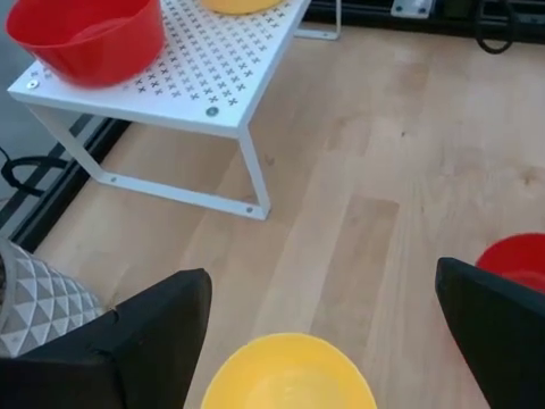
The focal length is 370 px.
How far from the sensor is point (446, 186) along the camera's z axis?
361mm

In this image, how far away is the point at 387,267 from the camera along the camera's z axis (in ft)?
1.066

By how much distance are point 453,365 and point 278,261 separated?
0.544ft

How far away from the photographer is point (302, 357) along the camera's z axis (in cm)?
27.0

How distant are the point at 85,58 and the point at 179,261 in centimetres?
19.0

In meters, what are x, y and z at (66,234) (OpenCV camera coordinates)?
(-0.219, 0.032, 0.398)

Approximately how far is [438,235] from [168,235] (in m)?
0.263

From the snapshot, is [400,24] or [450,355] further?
[400,24]

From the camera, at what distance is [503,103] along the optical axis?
1.335ft

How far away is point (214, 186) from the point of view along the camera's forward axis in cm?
40.4

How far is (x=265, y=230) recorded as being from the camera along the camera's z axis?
1.197ft

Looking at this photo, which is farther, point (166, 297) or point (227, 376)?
point (227, 376)

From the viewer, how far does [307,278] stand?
33.0 centimetres

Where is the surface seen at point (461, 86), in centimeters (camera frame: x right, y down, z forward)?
(22.6, -14.1, 43.1)

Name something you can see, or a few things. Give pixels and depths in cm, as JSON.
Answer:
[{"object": "single plain yellow mini bowl", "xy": [283, 372], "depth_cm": 28.1}]

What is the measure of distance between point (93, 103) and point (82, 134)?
150mm

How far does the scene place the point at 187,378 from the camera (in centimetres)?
8.9

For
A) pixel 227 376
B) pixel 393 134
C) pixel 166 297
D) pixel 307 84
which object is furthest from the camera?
pixel 307 84
